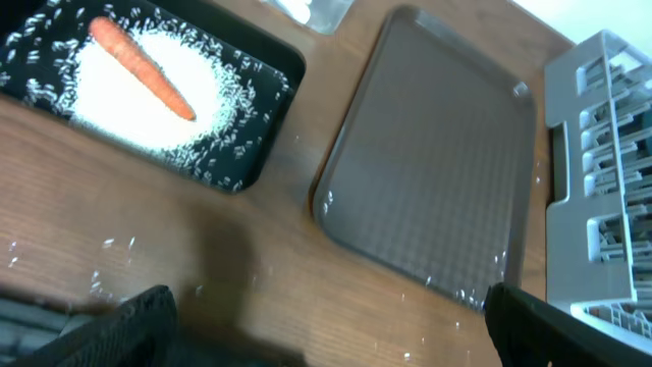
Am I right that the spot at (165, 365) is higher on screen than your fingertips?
no
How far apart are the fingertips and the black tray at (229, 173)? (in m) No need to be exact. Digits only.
0.27
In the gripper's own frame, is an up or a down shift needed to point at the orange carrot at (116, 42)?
up
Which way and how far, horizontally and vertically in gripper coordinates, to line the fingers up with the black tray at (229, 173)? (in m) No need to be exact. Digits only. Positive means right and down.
(-0.10, 0.07)
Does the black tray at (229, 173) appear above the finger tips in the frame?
yes
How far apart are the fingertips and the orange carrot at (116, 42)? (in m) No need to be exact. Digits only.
0.34
